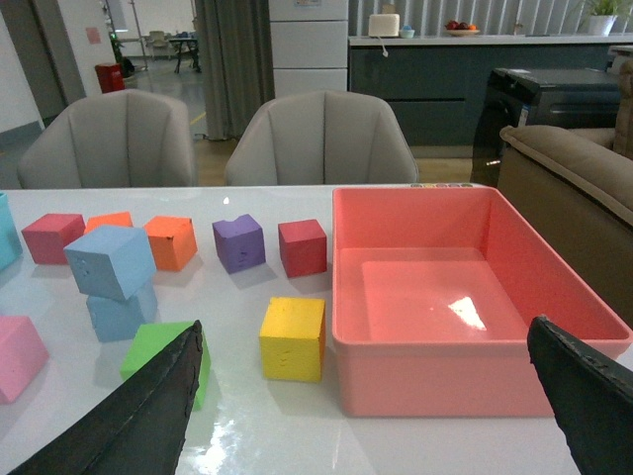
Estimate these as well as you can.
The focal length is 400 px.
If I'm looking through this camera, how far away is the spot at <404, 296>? 53 centimetres from the camera.
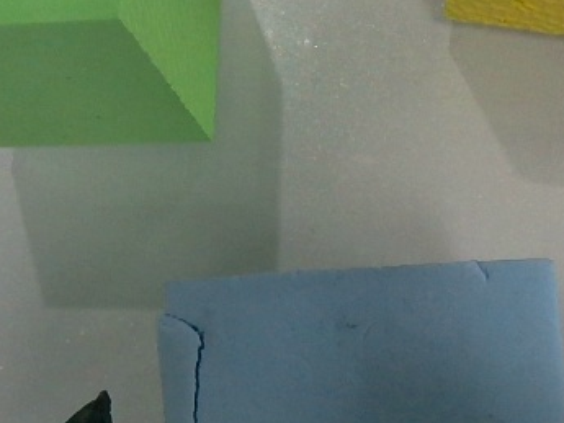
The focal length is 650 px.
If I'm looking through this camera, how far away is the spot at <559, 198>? 18 centimetres from the camera.
